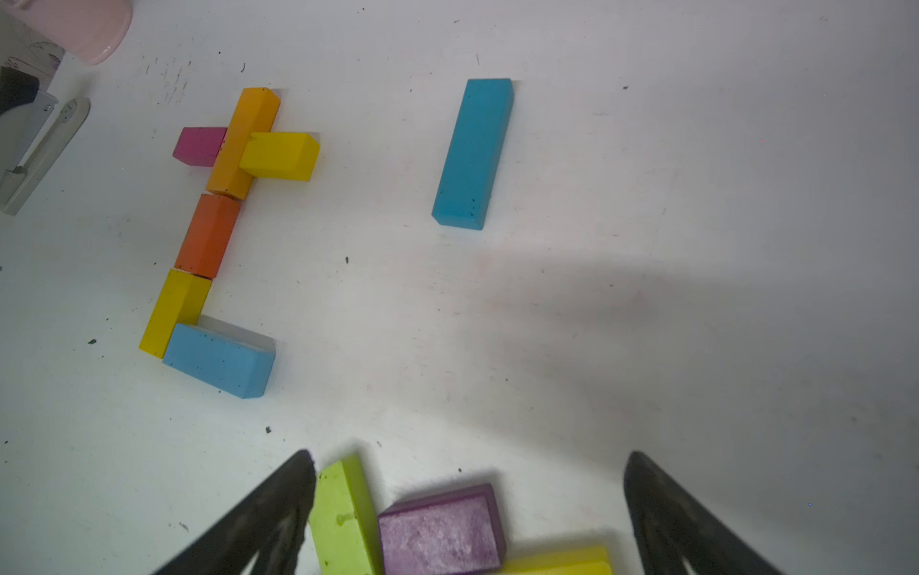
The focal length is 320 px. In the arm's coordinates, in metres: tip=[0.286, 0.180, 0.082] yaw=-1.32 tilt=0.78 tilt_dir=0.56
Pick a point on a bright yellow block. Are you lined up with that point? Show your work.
Bright yellow block: pixel (279, 155)
Where the gripper would land, going straight down: (506, 432)
Error right in the picture ≈ -0.165 m
Error up in the picture ≈ 0.175 m
Picture right, in the arm's axes = (cos(yaw), sin(yaw)) = (cos(-1.32), sin(-1.32)) = (0.248, -0.969)
Picture up, in the arm's axes = (-sin(yaw), cos(yaw)) = (0.969, 0.248)
Move = error right × picture right + error up × picture up = -0.165 × (0.248, -0.969) + 0.175 × (0.969, 0.248) = (0.129, 0.203) m
Target = tip + move = (0.286, 0.180) + (0.129, 0.203) = (0.415, 0.383) m
Distance to move = √(0.129² + 0.203²) = 0.241 m
Lined up (within 0.02 m)? 0.241 ≥ 0.02, so no
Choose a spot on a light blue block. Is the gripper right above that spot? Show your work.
Light blue block: pixel (218, 359)
Where the gripper would land, going straight down: (506, 432)
Error right in the picture ≈ -0.189 m
Error up in the picture ≈ 0.035 m
Picture right, in the arm's axes = (cos(yaw), sin(yaw)) = (cos(-1.32), sin(-1.32)) = (0.248, -0.969)
Picture up, in the arm's axes = (-sin(yaw), cos(yaw)) = (0.969, 0.248)
Move = error right × picture right + error up × picture up = -0.189 × (0.248, -0.969) + 0.035 × (0.969, 0.248) = (-0.013, 0.192) m
Target = tip + move = (0.286, 0.180) + (-0.013, 0.192) = (0.273, 0.372) m
Distance to move = √((-0.013)² + 0.192²) = 0.192 m
Lined up (within 0.02 m)? 0.192 ≥ 0.02, so no
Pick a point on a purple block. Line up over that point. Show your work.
Purple block: pixel (441, 529)
Where the gripper would land, going straight down: (506, 432)
Error right in the picture ≈ -0.030 m
Error up in the picture ≈ -0.040 m
Picture right, in the arm's axes = (cos(yaw), sin(yaw)) = (cos(-1.32), sin(-1.32)) = (0.248, -0.969)
Picture up, in the arm's axes = (-sin(yaw), cos(yaw)) = (0.969, 0.248)
Move = error right × picture right + error up × picture up = -0.030 × (0.248, -0.969) + (-0.040) × (0.969, 0.248) = (-0.046, 0.019) m
Target = tip + move = (0.286, 0.180) + (-0.046, 0.019) = (0.240, 0.199) m
Distance to move = √((-0.046)² + 0.019²) = 0.050 m
Lined up before moving (within 0.02 m)? 0.050 ≥ 0.02, so no
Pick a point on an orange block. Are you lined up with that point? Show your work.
Orange block: pixel (208, 235)
Where the gripper would land, going straight down: (506, 432)
Error right in the picture ≈ -0.223 m
Error up in the picture ≈ 0.122 m
Picture right, in the arm's axes = (cos(yaw), sin(yaw)) = (cos(-1.32), sin(-1.32)) = (0.248, -0.969)
Picture up, in the arm's axes = (-sin(yaw), cos(yaw)) = (0.969, 0.248)
Move = error right × picture right + error up × picture up = -0.223 × (0.248, -0.969) + 0.122 × (0.969, 0.248) = (0.063, 0.246) m
Target = tip + move = (0.286, 0.180) + (0.063, 0.246) = (0.349, 0.426) m
Distance to move = √(0.063² + 0.246²) = 0.254 m
Lined up (within 0.02 m)? 0.254 ≥ 0.02, so no
